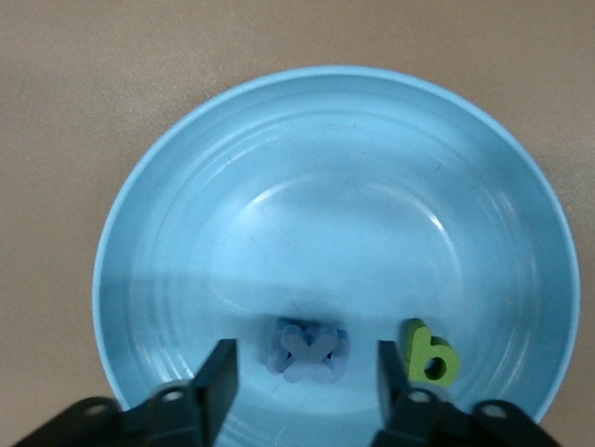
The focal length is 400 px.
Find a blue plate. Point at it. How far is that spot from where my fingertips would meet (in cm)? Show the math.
Where the fingertips would meet: at (306, 374), depth ≈ 16.4 cm
Blue plate: at (185, 178), depth ≈ 16.2 cm
Forward = object depth - fingertip depth = 16.2 - 16.4 = -0.2 cm
Right of the fingertips ≈ -4.9 cm
Down from the fingertips ≈ -8.1 cm
Straight-line distance = √(forward² + right² + down²) = √((-0.2)² + (-4.9)² + (-8.1)²) = 9.5 cm
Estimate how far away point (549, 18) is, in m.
0.167
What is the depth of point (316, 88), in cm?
15.1
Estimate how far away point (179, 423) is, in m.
0.096
